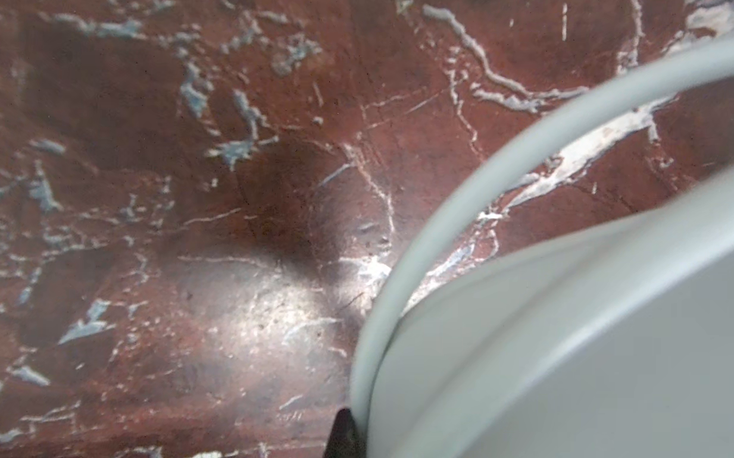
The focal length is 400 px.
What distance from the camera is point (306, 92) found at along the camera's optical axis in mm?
98

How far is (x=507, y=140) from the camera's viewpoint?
4.51 inches

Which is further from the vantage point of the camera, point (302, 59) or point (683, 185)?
point (683, 185)

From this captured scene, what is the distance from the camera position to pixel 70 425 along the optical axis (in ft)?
0.400

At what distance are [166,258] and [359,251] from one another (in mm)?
53

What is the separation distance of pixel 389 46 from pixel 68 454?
0.478ft

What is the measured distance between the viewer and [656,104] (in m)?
0.120

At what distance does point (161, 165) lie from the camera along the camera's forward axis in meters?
0.098

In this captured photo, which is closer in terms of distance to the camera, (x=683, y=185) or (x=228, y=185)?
(x=228, y=185)

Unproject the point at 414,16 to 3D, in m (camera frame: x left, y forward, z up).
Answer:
(-0.012, 0.096, 0.050)

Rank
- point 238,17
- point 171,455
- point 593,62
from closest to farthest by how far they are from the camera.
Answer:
point 238,17
point 593,62
point 171,455

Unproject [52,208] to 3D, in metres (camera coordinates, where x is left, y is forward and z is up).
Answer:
(0.077, 0.097, 0.005)

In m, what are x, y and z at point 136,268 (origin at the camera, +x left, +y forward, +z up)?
(0.061, 0.107, -0.009)

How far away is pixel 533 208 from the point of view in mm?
126

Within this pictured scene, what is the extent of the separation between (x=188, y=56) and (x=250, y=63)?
14 mm

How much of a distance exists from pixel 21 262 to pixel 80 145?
0.033 m

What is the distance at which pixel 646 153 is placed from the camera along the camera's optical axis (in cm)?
12.6

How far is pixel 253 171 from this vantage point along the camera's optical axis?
10.3 centimetres

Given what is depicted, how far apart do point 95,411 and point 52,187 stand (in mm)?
65

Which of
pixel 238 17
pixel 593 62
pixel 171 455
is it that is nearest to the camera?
pixel 238 17

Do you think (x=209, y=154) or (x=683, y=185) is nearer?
(x=209, y=154)

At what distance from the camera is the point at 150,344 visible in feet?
0.383

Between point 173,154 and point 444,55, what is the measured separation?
7.3cm
